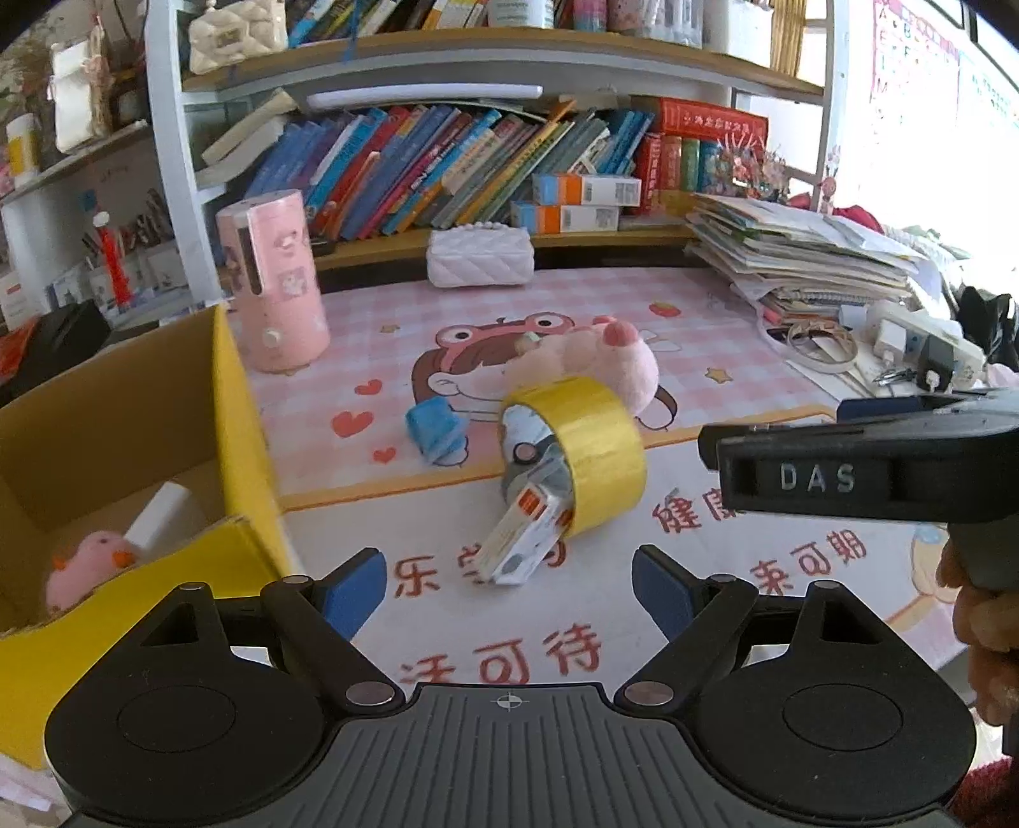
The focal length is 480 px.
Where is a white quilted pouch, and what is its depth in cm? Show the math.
Position in the image: (472, 254)
Edges: (426, 256), (533, 252)
Apparent size = √((533 − 426)² + (256 − 252)²) = 107 px
True size ≈ 12.2 cm
Depth = focal length × true size ÷ apparent size = 480 × 12.2 ÷ 107 = 54.7 cm
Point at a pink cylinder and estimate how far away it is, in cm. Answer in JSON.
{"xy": [263, 234], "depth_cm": 33.2}
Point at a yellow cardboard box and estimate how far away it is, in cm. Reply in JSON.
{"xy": [164, 406], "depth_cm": 27.2}
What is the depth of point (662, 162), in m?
0.653
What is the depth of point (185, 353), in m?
0.265
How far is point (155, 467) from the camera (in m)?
0.289
